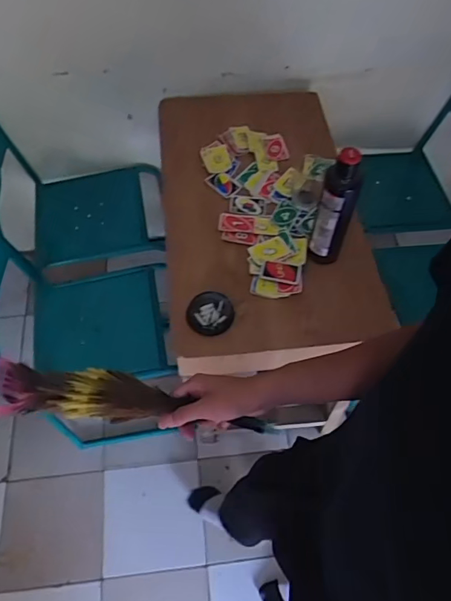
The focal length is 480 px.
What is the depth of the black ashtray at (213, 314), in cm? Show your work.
Endpoints: (185, 314), (235, 314)
Real size: about 10.2 cm
Apparent size = 235 - 185 = 50 px
Distance from the camera = focal length * real size / apparent size = 480 * 10.2 / 50 = 97.9 cm
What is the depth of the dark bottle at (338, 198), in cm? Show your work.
Endpoints: (350, 146), (323, 264)
Real size: about 24.3 cm
Apparent size = sqrt((350 - 323)^2 + (264 - 146)^2) = 121 px
Distance from the camera = focal length * real size / apparent size = 480 * 24.3 / 121 = 96.4 cm
